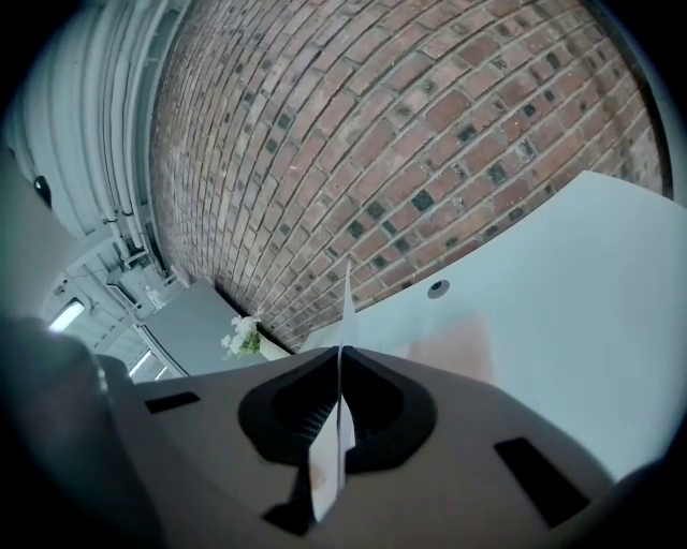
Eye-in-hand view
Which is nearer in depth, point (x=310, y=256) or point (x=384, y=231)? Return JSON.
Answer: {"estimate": "point (x=384, y=231)"}
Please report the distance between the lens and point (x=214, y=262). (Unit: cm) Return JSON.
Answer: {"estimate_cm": 87.8}
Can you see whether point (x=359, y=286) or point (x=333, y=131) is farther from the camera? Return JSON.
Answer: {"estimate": "point (x=359, y=286)"}
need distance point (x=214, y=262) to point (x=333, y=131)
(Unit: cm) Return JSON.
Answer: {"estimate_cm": 101.8}
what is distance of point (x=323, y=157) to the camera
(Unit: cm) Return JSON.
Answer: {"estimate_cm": 36.6}
